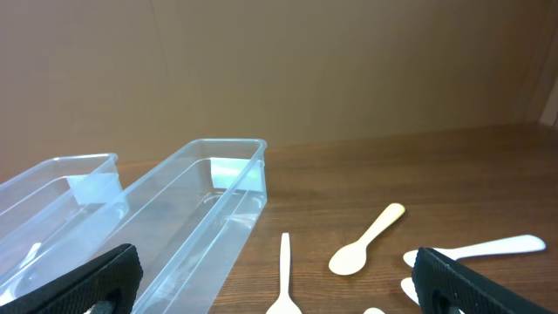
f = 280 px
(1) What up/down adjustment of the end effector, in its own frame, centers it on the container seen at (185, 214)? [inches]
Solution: Shift 7.3 in down.
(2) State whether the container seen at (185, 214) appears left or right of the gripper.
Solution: My answer: left.
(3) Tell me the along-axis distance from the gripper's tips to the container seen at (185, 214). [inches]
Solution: Roughly 10.9 in.
